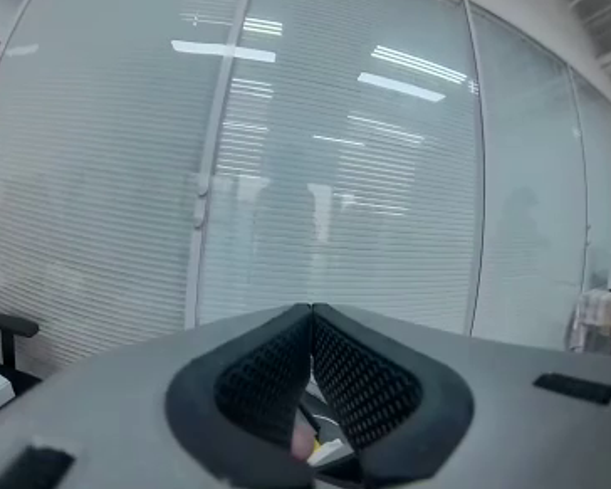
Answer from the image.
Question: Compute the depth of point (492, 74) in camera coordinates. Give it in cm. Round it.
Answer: approximately 87 cm

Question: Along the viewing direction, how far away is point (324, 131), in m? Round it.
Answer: approximately 0.78 m

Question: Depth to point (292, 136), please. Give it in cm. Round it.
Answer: approximately 77 cm

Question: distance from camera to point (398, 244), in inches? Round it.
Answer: approximately 35 in

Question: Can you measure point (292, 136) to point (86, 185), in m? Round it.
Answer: approximately 0.71 m

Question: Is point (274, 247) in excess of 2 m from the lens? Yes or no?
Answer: no

